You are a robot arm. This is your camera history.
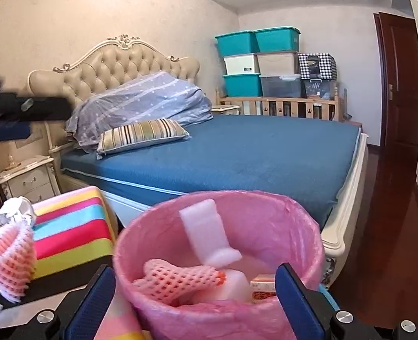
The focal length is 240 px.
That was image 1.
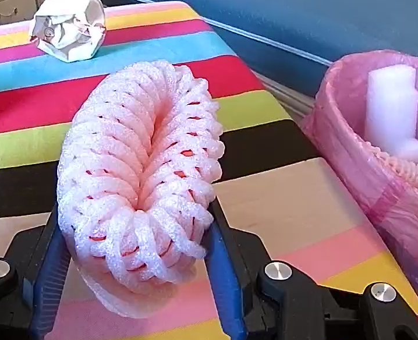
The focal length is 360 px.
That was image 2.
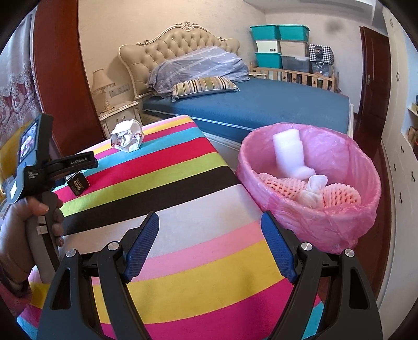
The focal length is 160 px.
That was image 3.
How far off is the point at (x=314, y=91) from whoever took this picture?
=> 125 cm
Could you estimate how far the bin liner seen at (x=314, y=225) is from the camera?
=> 13 cm
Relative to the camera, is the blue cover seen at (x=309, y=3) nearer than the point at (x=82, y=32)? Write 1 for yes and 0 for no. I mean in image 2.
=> 0
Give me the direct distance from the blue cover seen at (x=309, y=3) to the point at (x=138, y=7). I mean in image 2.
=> 61 cm
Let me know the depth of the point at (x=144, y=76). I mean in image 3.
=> 156 cm
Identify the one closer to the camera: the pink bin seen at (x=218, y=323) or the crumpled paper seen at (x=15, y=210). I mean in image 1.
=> The pink bin
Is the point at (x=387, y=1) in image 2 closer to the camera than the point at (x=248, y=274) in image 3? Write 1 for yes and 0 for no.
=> 0
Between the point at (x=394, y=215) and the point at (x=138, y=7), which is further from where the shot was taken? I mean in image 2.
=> The point at (x=138, y=7)
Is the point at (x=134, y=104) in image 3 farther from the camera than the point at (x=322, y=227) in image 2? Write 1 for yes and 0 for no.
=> 1
